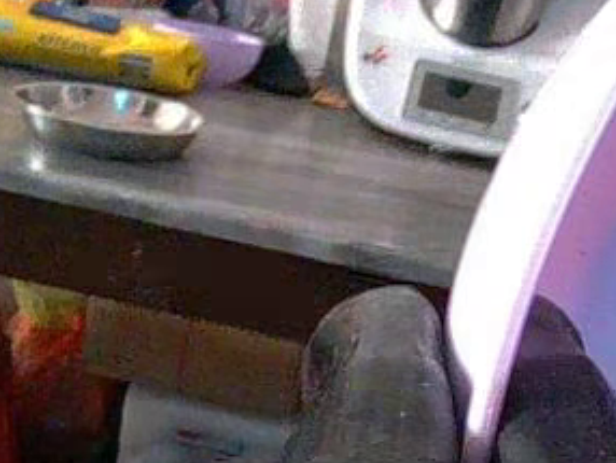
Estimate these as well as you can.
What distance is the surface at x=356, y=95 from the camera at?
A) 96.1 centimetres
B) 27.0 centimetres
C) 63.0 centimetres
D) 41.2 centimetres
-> A) 96.1 centimetres
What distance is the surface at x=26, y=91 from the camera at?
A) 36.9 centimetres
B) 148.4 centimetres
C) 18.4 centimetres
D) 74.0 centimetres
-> D) 74.0 centimetres
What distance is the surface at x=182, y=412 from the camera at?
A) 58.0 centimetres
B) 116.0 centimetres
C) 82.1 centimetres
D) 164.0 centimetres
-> B) 116.0 centimetres
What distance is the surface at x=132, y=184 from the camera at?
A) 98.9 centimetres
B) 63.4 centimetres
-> B) 63.4 centimetres
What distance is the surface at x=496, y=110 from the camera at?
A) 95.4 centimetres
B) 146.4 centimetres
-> A) 95.4 centimetres
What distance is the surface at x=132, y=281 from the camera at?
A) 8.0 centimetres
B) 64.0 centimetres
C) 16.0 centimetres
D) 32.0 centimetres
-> B) 64.0 centimetres
